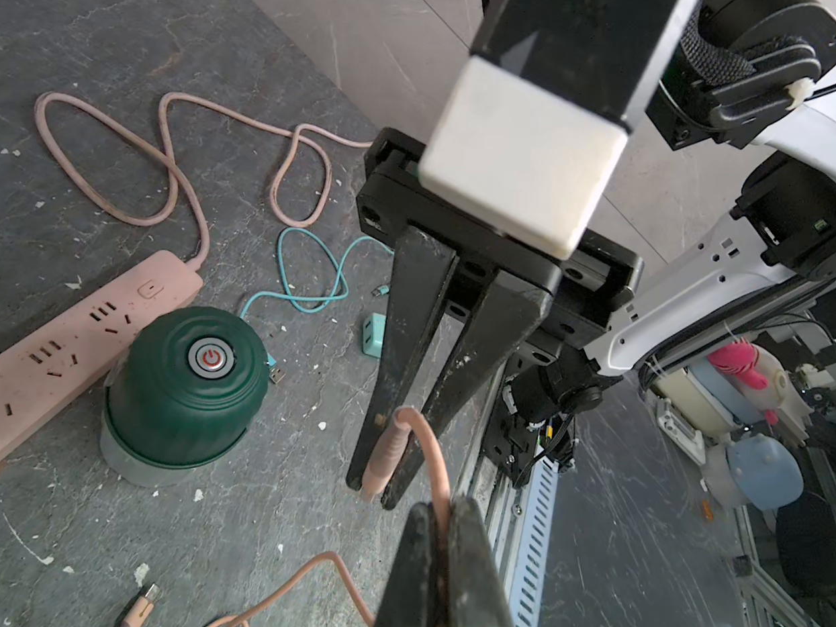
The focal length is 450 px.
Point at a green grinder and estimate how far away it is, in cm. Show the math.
Pixel: (187, 384)
Endpoints: (124, 356), (239, 440)
Apparent size = sqrt((239 - 124)**2 + (440 - 356)**2) = 142 px
True size ~ 8.0 cm
Depth = focal length * true size / apparent size = 450 * 8.0 / 142 = 25.4 cm
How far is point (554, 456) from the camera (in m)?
0.59
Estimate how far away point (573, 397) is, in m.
0.53
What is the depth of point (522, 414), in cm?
56.5
